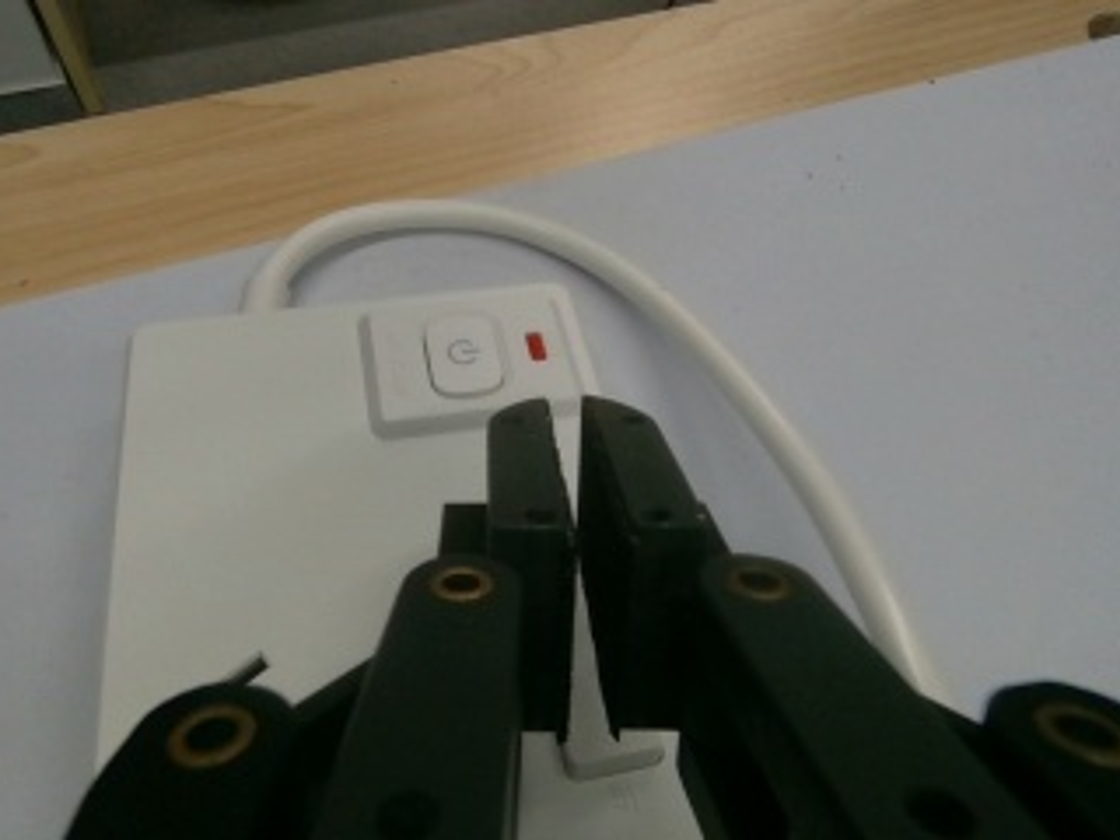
**If I'm looking through this camera, how far away is the small red light in inches? A rough figure will do.**
Roughly 6 inches.

**From this vantage point, how far off is the white power button in inches? A rough figure will do.**
The camera is 6 inches from the white power button.

